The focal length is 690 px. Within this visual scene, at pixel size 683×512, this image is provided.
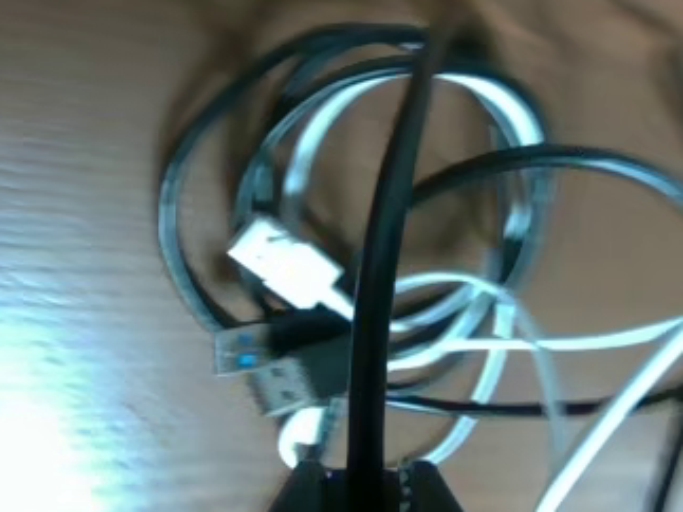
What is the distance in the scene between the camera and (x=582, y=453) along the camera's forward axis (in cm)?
27.3

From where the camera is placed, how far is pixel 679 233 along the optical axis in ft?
0.895

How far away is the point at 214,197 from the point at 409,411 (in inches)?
4.05

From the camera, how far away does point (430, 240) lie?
219 mm

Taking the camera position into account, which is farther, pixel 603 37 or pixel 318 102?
pixel 603 37

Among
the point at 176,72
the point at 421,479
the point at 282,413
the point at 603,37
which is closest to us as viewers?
the point at 421,479

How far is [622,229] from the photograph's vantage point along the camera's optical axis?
257 millimetres

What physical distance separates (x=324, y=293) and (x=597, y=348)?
0.445 ft

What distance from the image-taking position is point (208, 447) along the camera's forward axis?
0.205 metres

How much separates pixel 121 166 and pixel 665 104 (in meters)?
0.193

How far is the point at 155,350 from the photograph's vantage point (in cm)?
19.0

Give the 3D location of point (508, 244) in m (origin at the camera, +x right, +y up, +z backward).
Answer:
(0.057, 0.004, -0.231)

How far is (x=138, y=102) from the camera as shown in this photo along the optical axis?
0.170m

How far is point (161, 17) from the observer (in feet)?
0.547

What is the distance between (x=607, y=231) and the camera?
0.254 m

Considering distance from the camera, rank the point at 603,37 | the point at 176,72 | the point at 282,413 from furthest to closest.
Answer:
the point at 603,37 → the point at 282,413 → the point at 176,72

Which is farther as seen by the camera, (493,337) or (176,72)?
(493,337)

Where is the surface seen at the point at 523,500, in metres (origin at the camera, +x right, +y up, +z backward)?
(0.074, -0.099, -0.276)

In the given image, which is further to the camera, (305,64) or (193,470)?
(193,470)

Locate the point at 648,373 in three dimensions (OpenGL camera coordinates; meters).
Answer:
(0.126, -0.048, -0.277)

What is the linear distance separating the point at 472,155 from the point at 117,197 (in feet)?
0.355

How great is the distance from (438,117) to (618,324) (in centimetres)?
12.5

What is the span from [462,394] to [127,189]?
13.6 centimetres
